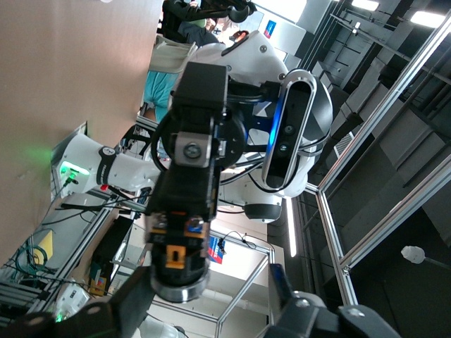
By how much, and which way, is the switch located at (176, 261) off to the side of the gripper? 15 mm left.
